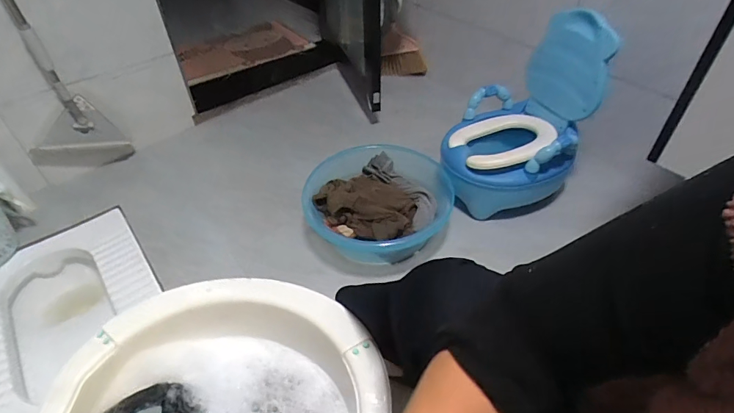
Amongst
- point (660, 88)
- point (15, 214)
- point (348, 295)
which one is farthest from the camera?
point (15, 214)

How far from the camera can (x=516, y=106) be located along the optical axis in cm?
119.1

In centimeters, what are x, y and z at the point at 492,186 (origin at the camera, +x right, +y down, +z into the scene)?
(30.9, -5.0, 104.1)

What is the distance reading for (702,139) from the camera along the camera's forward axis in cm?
64.6

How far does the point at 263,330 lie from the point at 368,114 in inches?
34.70

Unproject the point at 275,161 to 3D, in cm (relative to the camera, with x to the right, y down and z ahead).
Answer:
(-31.2, -15.4, 144.0)

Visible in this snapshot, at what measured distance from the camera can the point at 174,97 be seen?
57.63 inches

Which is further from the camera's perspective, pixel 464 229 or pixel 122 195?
pixel 122 195

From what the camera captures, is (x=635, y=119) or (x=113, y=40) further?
(x=113, y=40)

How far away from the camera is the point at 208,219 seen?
4.050ft

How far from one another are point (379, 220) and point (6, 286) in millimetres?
962

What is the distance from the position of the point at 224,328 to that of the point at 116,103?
96.3 centimetres

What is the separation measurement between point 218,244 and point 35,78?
2.197 ft

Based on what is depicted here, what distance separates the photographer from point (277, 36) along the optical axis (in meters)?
2.043

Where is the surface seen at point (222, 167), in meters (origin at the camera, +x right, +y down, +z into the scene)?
(-0.484, -0.131, 1.411)

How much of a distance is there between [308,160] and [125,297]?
67.4 centimetres

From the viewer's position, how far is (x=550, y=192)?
1.128 m

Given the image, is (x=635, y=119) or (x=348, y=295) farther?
(x=635, y=119)

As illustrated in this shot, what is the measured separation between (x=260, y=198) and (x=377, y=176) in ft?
1.198

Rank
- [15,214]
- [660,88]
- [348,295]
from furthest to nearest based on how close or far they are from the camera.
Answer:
[15,214]
[660,88]
[348,295]

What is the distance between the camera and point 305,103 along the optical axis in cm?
156.7

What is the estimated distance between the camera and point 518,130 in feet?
3.784

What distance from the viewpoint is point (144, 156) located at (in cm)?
140.3
